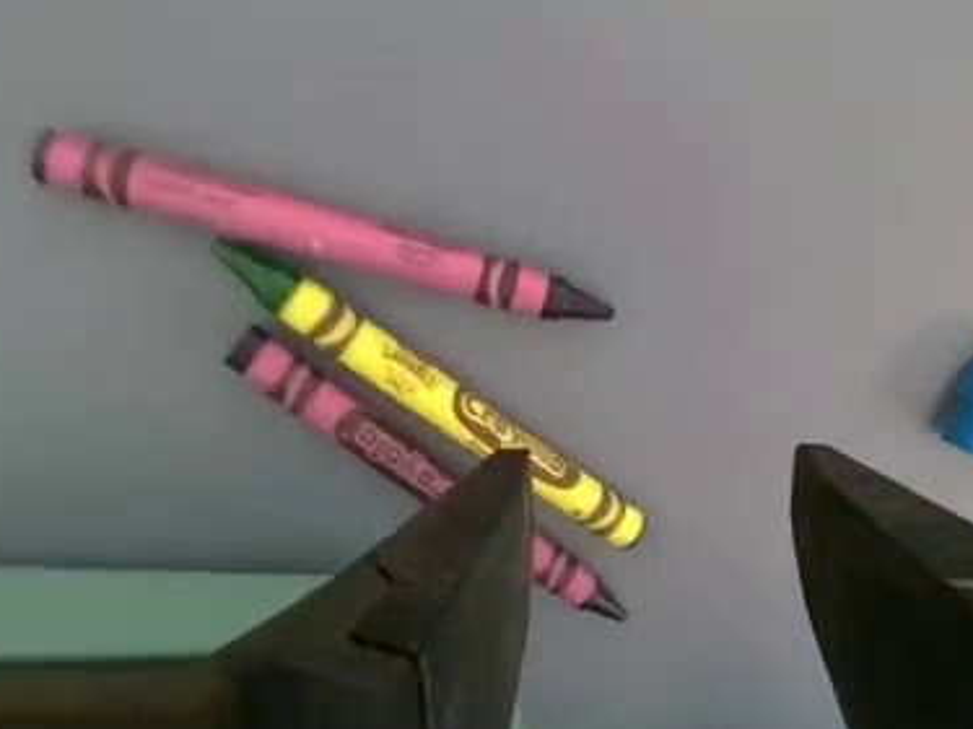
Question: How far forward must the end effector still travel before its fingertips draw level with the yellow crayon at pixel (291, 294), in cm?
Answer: 3.6 cm ahead.

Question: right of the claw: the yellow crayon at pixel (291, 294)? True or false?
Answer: false

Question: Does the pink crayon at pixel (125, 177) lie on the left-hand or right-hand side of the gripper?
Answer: That's left.

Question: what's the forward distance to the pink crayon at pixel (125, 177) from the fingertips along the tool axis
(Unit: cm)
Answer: That'd be 3.1 cm.

